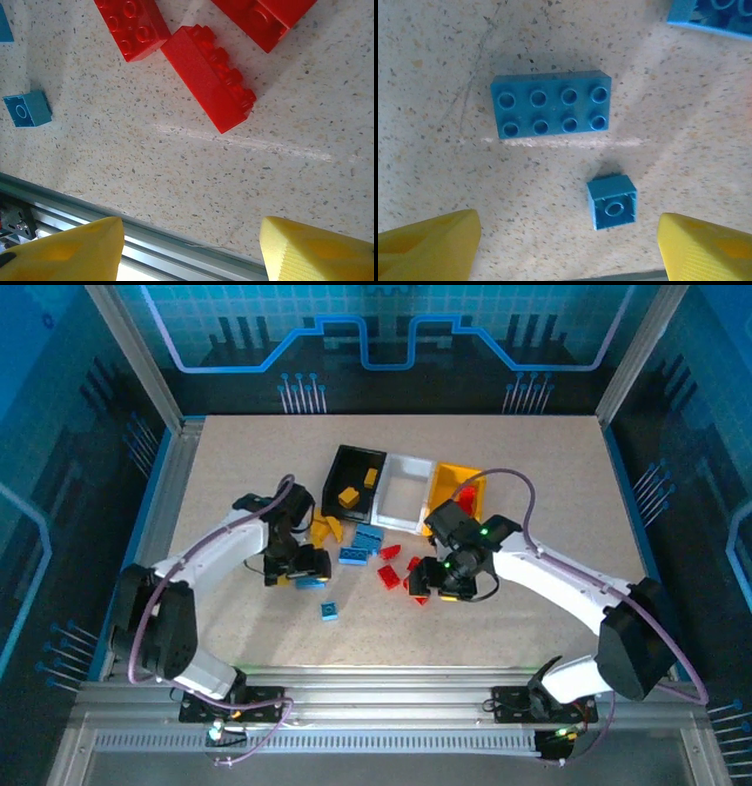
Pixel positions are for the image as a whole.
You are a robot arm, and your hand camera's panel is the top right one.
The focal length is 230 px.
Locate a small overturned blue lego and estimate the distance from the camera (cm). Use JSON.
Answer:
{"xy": [612, 202], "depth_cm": 15.9}

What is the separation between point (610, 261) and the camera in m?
0.225

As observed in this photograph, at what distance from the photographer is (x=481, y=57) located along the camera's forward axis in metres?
0.124

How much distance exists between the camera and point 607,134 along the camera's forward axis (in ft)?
0.519

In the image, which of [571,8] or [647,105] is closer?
[571,8]

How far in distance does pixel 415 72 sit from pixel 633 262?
24.8cm

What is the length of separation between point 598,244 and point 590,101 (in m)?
0.147

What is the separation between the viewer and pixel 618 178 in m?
0.168

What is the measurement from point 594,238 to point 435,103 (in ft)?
0.549

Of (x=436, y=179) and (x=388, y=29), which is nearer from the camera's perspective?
(x=388, y=29)

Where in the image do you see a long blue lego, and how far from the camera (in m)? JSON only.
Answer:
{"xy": [551, 105], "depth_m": 0.122}

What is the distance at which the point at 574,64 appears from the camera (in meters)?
0.133

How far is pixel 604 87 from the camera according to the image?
0.118 m

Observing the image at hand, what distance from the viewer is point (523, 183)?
0.167 metres

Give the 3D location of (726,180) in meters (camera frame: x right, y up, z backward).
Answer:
(0.141, -0.035, -0.197)

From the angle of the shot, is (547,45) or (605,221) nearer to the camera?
(547,45)

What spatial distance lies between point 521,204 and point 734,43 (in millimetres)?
181

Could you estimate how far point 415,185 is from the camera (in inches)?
6.08

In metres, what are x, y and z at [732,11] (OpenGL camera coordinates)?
(0.083, 0.064, -0.112)
